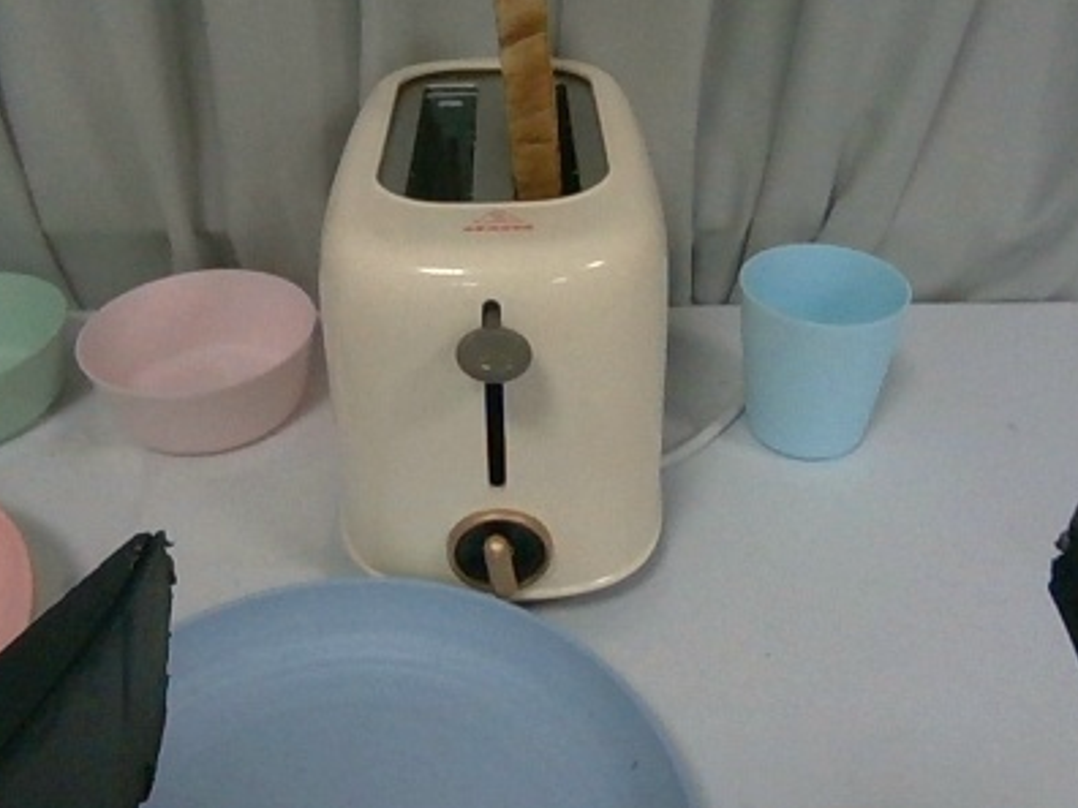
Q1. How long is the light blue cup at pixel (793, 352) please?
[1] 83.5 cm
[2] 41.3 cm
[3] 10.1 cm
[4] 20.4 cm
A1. 3

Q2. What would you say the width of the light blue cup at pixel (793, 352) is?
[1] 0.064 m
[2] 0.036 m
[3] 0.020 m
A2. 1

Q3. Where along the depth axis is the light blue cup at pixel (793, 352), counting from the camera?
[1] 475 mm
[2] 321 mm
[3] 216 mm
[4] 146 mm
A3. 1

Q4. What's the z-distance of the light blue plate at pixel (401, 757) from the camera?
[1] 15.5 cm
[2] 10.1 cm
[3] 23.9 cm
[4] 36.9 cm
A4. 4

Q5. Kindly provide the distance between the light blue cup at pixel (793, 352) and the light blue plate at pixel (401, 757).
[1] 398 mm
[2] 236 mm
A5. 2

